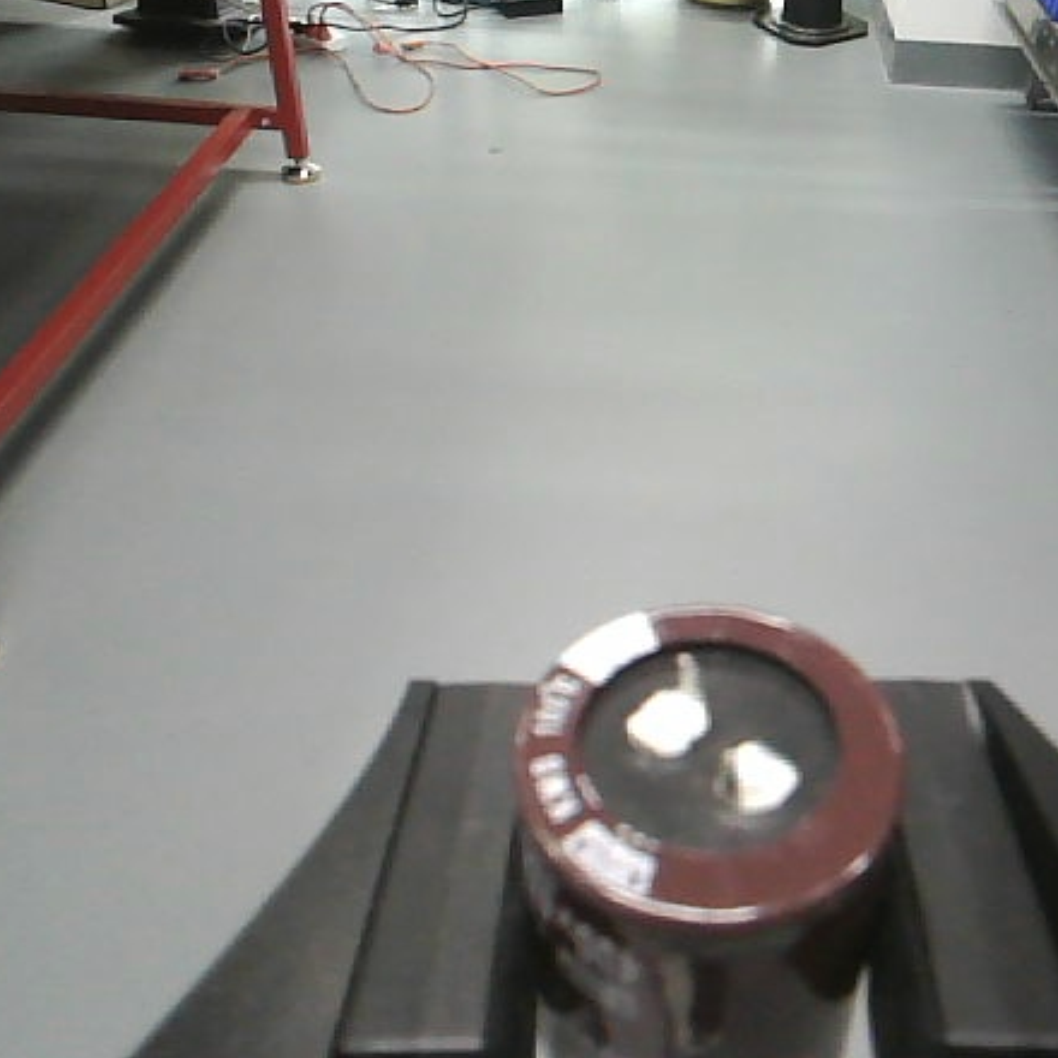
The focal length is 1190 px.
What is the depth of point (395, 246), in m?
2.327
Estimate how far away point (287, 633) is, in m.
1.517
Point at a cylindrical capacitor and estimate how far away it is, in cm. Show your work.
Location: (708, 761)
Opposite edges: (525, 834), (890, 834)
Span in the image = 890 - 525 = 365 px
True span ≈ 2.9 cm
Distance = focal length · true span / span in the image = 1190 · 2.9 / 365 = 9.5 cm
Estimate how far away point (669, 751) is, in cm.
9.9
